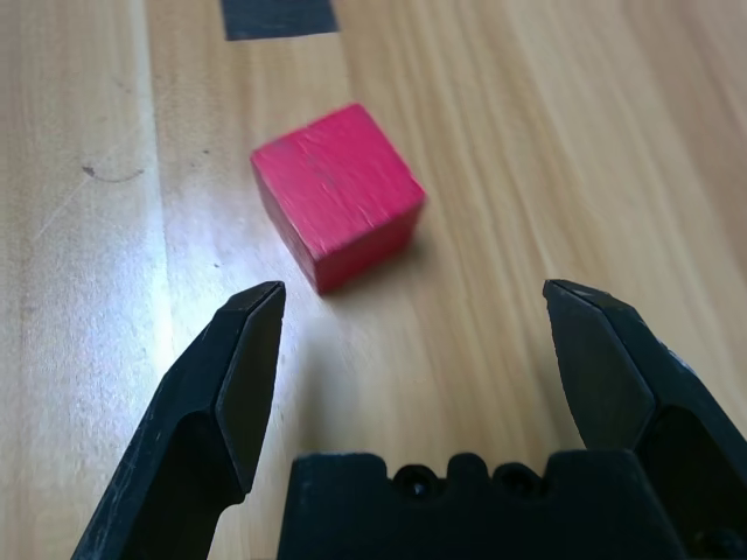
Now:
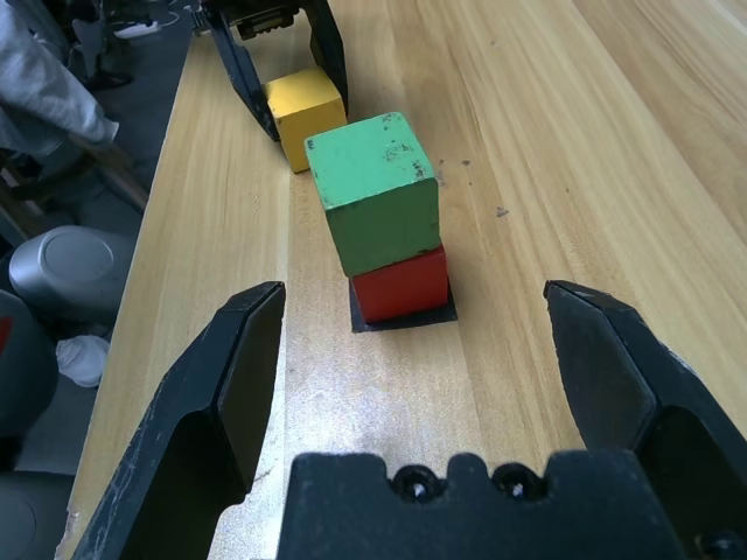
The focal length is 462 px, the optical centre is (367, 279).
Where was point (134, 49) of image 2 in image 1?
out of view
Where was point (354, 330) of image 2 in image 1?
[227, 38]
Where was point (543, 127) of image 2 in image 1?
out of view
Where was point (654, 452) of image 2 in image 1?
on the gripper
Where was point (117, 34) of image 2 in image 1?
out of view
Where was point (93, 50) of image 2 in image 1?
out of view
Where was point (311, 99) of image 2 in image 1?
out of view
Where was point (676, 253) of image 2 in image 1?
out of view
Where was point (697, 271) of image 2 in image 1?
out of view
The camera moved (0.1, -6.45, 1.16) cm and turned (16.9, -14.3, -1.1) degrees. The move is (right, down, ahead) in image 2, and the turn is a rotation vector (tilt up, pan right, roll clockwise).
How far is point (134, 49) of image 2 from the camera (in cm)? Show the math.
In image 1: out of view, so can't triangulate
Depth by eye ≈ 222.4 cm
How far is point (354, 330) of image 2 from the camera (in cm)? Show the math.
In image 1: (227, 38)
Lens distortion: small
Without the rotation = (227, 38) rotated by (-16.9, 14.3, 1.1) degrees = (357, 197)
Shift in y = 197 − 330 = -133 px
Pixels from centre = 197 − 279 = -82 px
Depth = (focal length × move down − pixels from centre × move ahead) ÷ shift = (462 × (-6.45) − (-82) × 1.16) ÷ (-133) = (-2979.9 − (-95.12)) ÷ (-133) = -2884.78 ÷ (-133) = 21.7 cm
